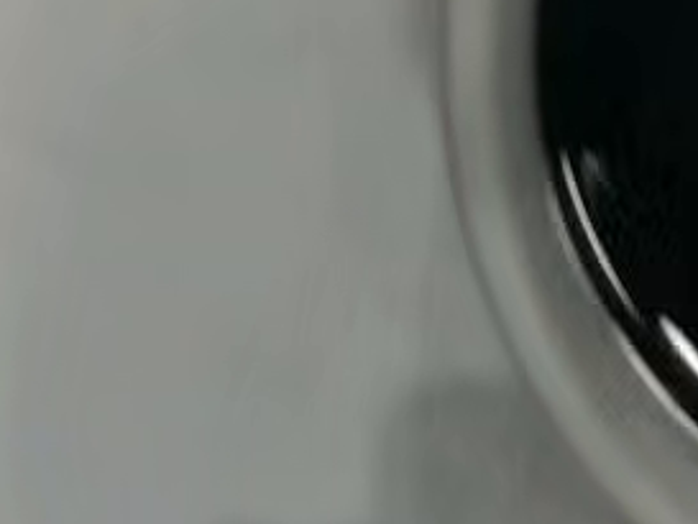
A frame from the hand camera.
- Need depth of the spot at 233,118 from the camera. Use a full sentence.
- The spot at 233,118 has a depth from the camera of 8.5 inches.
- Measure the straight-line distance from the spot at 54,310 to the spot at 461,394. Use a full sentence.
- Going straight from the spot at 54,310 to the spot at 461,394 covers 2.4 inches.
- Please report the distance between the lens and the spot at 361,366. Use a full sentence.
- Along the camera's viewing axis, the spot at 361,366 is 8.5 inches out.
